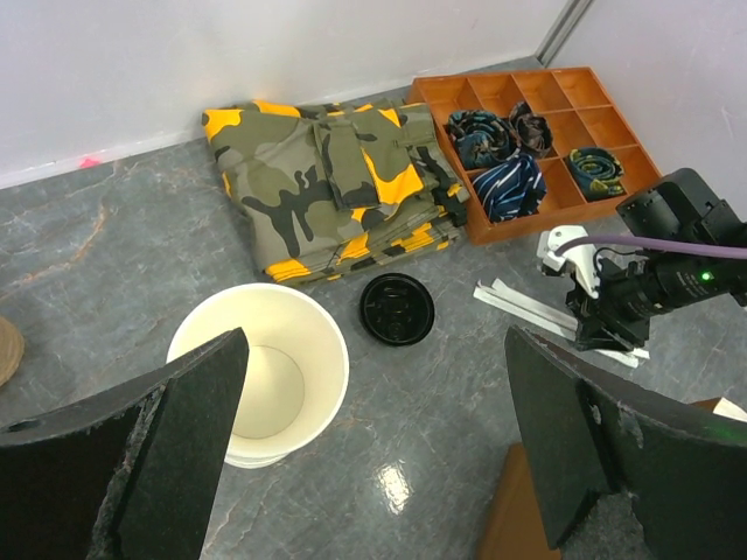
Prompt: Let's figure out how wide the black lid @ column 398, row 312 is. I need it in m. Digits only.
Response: 0.088

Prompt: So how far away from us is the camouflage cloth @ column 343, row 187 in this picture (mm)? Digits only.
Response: 558

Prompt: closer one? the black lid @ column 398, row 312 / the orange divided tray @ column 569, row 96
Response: black lid

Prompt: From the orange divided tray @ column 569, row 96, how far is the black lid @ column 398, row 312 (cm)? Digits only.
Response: 51.6

